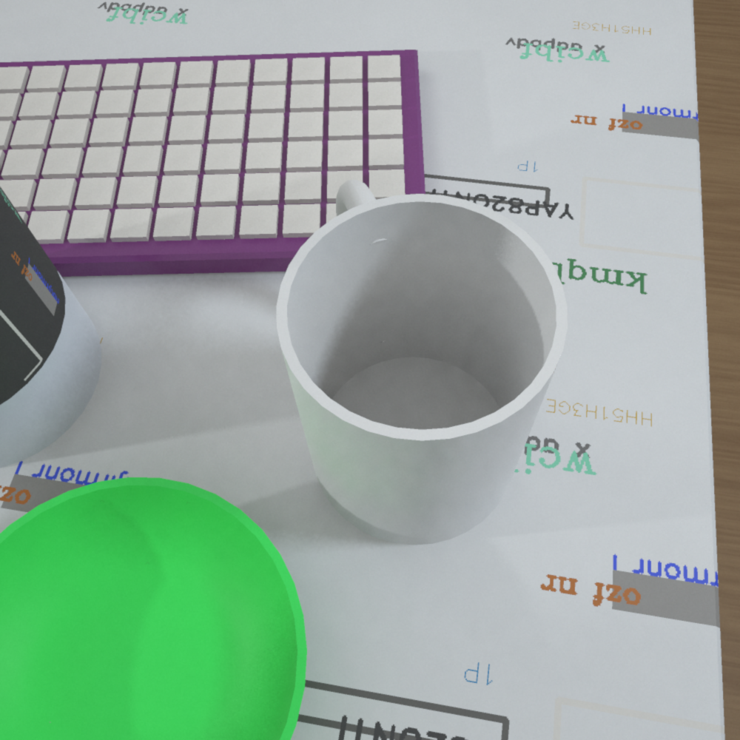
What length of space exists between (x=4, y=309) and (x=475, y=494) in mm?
164

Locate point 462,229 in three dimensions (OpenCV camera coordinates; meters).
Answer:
(0.029, -0.044, 0.233)

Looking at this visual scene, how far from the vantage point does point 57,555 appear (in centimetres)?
26.6

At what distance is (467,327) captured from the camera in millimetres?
279

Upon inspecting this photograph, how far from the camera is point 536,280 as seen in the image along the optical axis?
22.1cm

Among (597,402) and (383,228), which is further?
(597,402)

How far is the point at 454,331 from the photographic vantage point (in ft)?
0.938

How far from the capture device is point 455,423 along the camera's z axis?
0.297 m

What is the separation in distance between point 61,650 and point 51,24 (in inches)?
13.49

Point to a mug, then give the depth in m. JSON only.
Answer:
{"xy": [418, 357], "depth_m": 0.311}

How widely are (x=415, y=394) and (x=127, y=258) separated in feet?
0.460

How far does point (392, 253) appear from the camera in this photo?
0.247 meters

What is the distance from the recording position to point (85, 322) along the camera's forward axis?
0.308 meters

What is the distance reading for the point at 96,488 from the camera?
26.1cm

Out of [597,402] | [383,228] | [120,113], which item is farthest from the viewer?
[120,113]

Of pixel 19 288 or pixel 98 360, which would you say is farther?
pixel 98 360

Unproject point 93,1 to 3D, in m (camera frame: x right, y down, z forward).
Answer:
(-0.159, -0.212, 0.432)

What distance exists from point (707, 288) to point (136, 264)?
943 mm
